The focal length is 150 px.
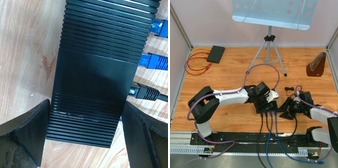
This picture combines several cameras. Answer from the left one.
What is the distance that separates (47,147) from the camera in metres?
0.185

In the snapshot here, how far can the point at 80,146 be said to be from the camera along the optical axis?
0.607 ft

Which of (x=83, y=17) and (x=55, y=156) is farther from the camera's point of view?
(x=55, y=156)

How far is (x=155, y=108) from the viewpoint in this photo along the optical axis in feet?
0.549

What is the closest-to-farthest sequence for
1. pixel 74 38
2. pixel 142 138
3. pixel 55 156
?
pixel 142 138 → pixel 74 38 → pixel 55 156

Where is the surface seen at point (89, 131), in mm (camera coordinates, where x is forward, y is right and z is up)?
(141, 5, -45)

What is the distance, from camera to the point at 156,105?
16.6 cm

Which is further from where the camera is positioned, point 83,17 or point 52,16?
point 52,16

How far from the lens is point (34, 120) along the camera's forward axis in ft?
0.328

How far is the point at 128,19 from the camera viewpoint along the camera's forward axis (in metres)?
0.109

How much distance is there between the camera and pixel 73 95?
130mm

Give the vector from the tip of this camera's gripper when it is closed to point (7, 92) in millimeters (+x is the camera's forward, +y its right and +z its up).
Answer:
(8, -82, 10)

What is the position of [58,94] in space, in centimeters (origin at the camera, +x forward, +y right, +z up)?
(12.9, -2.2, -0.9)

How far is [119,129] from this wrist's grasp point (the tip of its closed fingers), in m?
0.060

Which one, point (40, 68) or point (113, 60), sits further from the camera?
point (40, 68)

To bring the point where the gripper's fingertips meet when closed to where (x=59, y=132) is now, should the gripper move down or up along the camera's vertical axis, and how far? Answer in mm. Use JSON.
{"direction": "down", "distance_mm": 26}

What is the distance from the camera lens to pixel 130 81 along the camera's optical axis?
0.413 feet

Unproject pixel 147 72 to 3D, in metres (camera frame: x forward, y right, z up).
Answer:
(0.152, 0.064, 0.012)

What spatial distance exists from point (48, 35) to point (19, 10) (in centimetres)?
3.0

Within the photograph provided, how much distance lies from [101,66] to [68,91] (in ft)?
0.115

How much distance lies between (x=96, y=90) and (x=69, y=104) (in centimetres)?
2.7

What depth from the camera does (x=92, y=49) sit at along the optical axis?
0.116 m

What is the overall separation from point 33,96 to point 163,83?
5.41 inches

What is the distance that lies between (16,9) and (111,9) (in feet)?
0.268

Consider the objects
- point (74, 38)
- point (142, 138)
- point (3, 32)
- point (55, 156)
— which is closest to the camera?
point (142, 138)

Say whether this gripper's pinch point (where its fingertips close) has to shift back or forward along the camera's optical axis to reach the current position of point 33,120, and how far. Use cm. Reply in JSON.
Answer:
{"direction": "back", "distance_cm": 5.0}

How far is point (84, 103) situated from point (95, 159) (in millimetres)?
103
